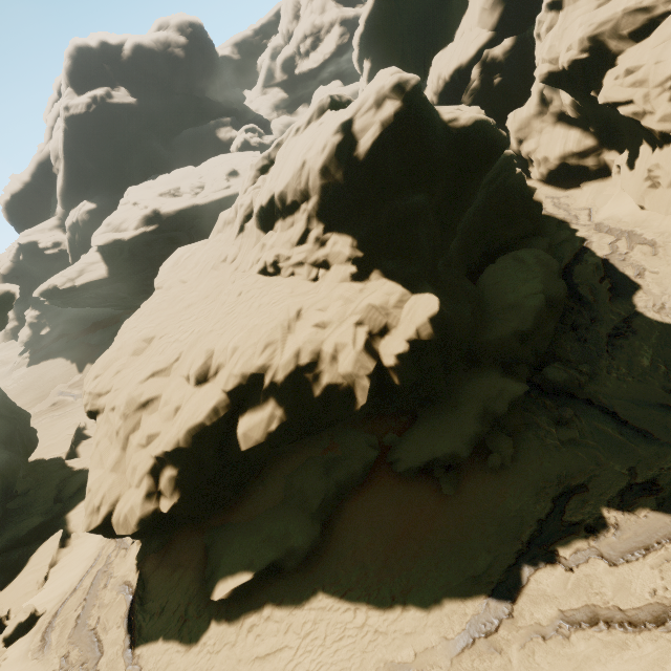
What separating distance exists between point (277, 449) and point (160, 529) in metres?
5.30

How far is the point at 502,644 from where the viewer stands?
8.13 meters

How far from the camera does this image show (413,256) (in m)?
11.8

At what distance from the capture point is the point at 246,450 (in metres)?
11.3

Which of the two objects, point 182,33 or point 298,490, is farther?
point 182,33

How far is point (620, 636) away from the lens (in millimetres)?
7375

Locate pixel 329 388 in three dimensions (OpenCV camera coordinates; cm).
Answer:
(-18, 166, 1055)

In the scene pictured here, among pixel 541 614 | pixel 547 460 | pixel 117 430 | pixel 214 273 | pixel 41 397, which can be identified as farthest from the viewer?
pixel 41 397

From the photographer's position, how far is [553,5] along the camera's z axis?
19.0m

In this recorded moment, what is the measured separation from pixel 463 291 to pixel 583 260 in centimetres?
794

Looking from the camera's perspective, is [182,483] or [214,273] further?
[214,273]

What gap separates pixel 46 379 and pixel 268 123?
69193 millimetres

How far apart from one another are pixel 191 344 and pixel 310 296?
5499mm

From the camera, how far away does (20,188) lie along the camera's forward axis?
257 ft

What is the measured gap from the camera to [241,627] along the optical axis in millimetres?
10586

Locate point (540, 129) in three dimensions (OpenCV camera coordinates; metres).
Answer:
(14.95, -15.03, 24.47)

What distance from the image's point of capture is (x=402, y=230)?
39.2 feet

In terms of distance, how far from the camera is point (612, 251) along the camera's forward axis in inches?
653

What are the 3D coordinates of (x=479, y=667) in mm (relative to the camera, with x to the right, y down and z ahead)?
(3421, 7874, 7961)

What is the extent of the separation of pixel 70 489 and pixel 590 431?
3538cm

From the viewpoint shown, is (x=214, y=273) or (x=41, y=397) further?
(x=41, y=397)

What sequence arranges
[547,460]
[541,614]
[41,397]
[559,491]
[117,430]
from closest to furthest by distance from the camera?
[541,614] → [559,491] → [547,460] → [117,430] → [41,397]

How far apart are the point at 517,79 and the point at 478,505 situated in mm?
32027
